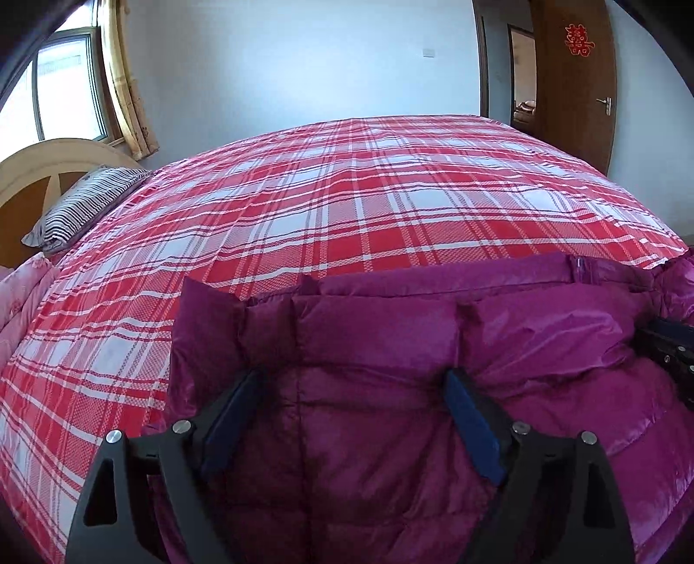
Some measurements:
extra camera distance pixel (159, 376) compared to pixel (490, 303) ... 0.031 metres
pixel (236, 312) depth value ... 0.139 metres
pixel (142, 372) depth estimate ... 0.167 metres
